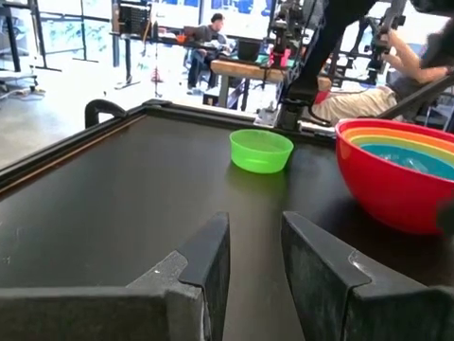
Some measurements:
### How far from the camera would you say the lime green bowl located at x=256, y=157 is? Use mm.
526 mm

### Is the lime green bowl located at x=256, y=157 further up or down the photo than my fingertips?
up

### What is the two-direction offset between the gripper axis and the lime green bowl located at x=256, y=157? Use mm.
39 mm right / 102 mm down

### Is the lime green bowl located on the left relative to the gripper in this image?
no

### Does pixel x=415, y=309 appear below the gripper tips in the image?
yes

